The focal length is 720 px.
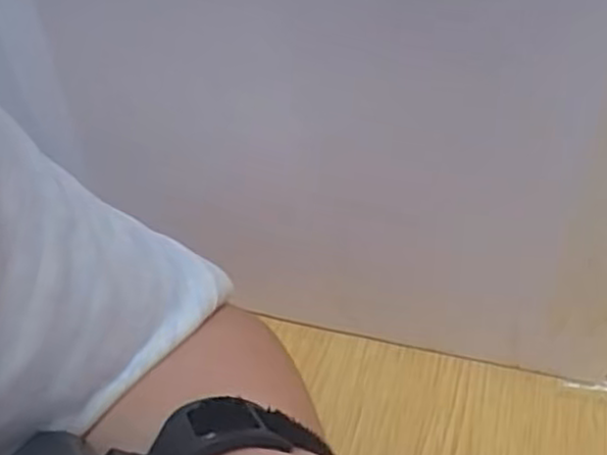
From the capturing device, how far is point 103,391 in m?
0.27

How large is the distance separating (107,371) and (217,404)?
0.05 m

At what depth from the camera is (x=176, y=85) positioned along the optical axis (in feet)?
1.56

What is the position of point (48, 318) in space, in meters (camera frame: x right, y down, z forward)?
(-0.076, 0.029, 0.241)

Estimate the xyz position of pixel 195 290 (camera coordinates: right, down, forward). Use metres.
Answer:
(-0.041, 0.026, 0.309)

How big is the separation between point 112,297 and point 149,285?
0.02 m

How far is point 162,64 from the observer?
18.60 inches

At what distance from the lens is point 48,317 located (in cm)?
24.1

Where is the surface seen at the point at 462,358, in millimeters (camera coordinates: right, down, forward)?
(93, 76, 404)

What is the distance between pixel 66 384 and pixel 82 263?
1.59 inches

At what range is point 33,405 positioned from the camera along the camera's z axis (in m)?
0.25

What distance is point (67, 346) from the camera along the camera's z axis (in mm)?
251

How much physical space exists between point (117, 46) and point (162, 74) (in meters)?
0.03

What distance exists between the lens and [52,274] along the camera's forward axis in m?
0.24

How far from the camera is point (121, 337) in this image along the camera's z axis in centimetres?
27.0

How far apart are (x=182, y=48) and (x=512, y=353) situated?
0.860 ft

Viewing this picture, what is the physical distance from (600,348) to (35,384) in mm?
271

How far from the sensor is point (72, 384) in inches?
10.24
